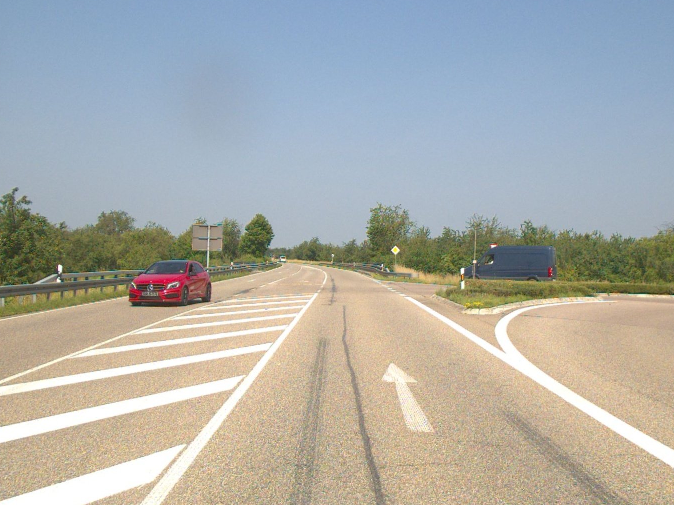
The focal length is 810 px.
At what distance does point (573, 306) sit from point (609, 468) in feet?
75.6

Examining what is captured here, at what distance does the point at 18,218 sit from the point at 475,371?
28.8 meters

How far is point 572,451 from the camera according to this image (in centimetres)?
679

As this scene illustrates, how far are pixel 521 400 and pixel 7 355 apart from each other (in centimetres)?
830

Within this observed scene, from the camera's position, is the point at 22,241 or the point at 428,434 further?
the point at 22,241

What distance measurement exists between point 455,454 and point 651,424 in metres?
2.67

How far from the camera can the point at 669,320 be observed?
25.6 meters

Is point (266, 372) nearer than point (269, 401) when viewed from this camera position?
No

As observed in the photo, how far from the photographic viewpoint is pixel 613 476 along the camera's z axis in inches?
235

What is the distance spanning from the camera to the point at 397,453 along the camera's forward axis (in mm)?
6629

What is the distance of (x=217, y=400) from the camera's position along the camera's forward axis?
8986 mm

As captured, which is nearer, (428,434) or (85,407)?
(428,434)

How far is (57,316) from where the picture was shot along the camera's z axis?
2211 centimetres

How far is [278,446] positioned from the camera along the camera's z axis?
6.76 m

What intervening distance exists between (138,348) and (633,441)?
30.2ft

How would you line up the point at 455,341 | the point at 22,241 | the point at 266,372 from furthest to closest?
the point at 22,241
the point at 455,341
the point at 266,372

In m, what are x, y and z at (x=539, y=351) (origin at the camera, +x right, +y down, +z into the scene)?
(3.70, 1.72, 14.73)

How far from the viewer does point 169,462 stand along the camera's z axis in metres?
6.25

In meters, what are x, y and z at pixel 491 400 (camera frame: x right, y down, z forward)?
(1.78, 1.63, 9.28)

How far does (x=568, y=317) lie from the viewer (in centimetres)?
2377

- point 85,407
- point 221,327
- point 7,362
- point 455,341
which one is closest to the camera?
point 85,407

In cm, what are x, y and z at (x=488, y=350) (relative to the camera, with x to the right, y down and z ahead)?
(274, 169, 1460)

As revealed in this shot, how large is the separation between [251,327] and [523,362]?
755cm
